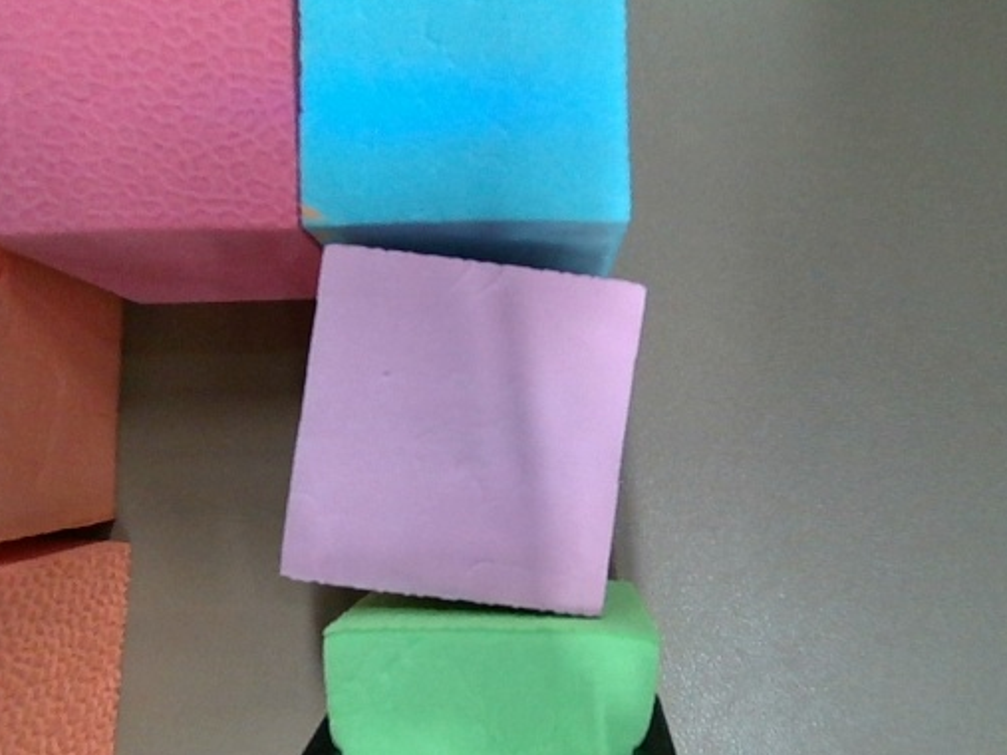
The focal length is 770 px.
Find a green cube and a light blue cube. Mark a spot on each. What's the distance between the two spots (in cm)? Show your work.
Green cube: pixel (487, 740), depth ≈ 12.9 cm
Light blue cube: pixel (463, 94), depth ≈ 13.9 cm
Offset in the image plane ≈ 11.4 cm
Depth offset = 13.9 - 12.9 = 1.0 cm
Distance = √(offset in the image plane² + depth offset²) = √(11.4² + 1.0²) = 11.4 cm
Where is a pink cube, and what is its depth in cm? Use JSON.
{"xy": [463, 430], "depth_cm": 13.8}
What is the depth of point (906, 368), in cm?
20.0
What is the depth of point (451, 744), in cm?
12.9
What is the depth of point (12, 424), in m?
0.155
